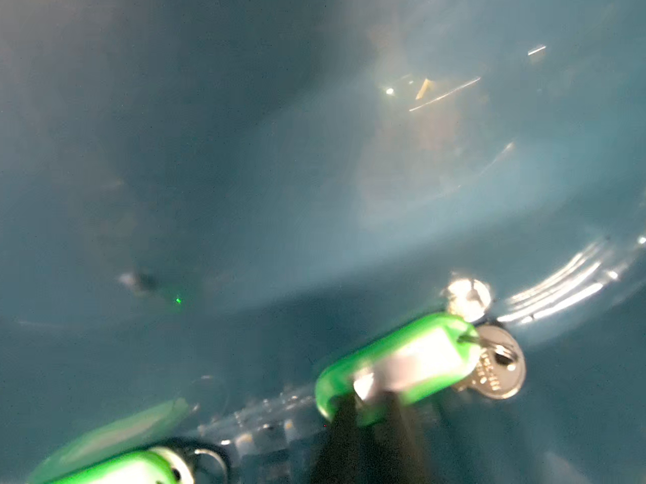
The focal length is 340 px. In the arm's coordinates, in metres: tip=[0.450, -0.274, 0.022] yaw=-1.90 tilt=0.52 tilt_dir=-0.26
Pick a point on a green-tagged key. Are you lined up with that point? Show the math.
Green-tagged key: pixel (427, 356)
Where the gripper would land: (370, 383)
Gap right in the picture ~ 0.015 m
Gap up in the picture ~ 0.008 m
Picture right, in the arm's axes = (cos(yaw), sin(yaw)) = (cos(-1.90), sin(-1.90)) = (-0.323, -0.946)
Picture up, in the arm's axes = (-sin(yaw), cos(yaw)) = (0.946, -0.323)
Move = gap right * picture right + gap up * picture up = 0.015 * (-0.323, -0.946) + 0.008 * (0.946, -0.323) = (0.003, -0.017) m
Target = tip + move = (0.450, -0.274) + (0.003, -0.017) = (0.453, -0.291) m
Distance to move = sqrt(0.003**2 + (-0.017)**2) = 0.017 m
Lined up (within 0.02 m)? 0.017 < 0.02, so yes
